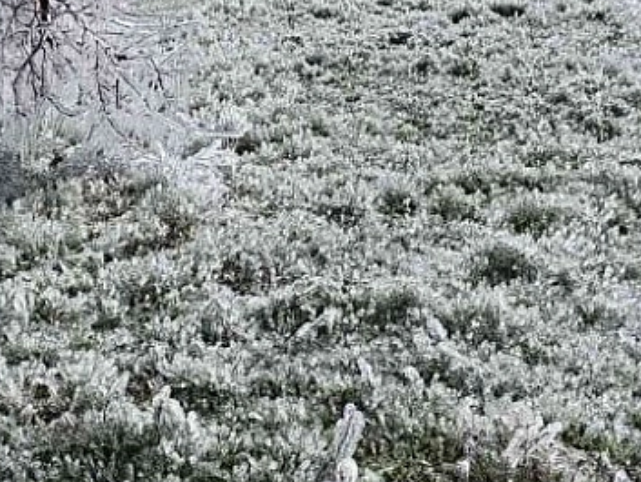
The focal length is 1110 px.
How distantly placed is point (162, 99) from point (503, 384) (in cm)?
417

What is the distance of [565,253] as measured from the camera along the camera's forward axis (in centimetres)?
854

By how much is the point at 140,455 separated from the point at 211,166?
5.31 meters

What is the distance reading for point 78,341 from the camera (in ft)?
23.5

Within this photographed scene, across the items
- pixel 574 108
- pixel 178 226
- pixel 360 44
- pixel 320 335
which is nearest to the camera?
pixel 320 335

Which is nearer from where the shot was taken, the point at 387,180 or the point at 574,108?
the point at 387,180

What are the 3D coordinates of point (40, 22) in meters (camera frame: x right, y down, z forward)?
(-2.02, -1.58, 7.88)

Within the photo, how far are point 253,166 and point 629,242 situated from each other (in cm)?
367

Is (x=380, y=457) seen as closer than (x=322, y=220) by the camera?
Yes

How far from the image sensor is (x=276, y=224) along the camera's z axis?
912 cm

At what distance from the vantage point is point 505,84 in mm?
13533

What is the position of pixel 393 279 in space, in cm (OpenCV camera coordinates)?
(51, 27, 797)

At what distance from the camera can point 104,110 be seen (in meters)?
8.91

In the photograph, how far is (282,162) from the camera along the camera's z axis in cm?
1086

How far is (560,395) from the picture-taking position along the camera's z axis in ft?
21.2

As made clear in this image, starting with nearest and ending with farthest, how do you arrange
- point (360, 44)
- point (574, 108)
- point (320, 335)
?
point (320, 335)
point (574, 108)
point (360, 44)

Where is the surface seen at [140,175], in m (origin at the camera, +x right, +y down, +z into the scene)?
(-1.67, -0.61, 10.25)

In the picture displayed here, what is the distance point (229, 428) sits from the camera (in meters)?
6.15

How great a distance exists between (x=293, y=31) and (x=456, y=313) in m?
10.3

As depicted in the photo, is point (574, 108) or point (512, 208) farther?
point (574, 108)

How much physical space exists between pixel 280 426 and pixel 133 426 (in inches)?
31.9

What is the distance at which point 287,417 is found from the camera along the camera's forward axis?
6231 millimetres

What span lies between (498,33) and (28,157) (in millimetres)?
8003
